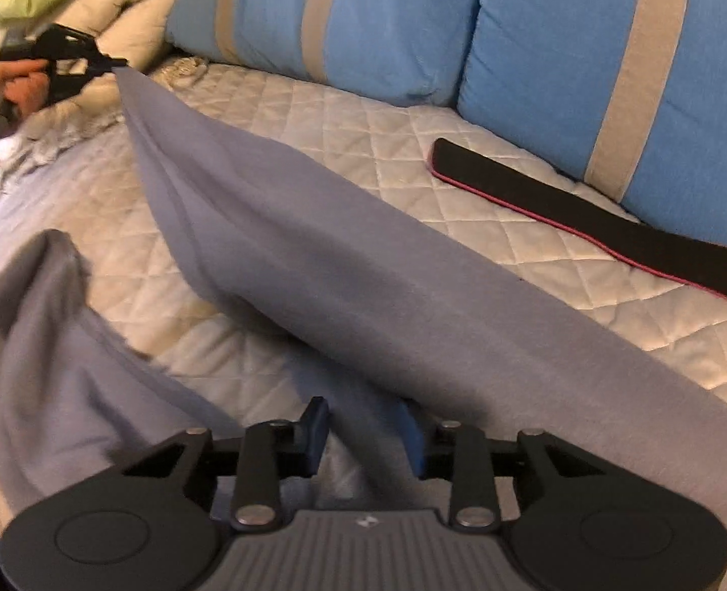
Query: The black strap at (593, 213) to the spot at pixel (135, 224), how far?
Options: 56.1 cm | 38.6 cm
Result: 38.6 cm
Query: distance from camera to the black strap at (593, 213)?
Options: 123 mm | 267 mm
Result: 267 mm
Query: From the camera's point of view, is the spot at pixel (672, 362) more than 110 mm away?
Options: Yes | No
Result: Yes
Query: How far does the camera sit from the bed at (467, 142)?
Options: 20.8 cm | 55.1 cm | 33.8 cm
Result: 33.8 cm
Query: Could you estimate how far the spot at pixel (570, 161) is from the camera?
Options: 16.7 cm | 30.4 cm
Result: 30.4 cm
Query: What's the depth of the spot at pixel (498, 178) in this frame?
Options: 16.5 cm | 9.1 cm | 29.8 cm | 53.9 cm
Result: 29.8 cm
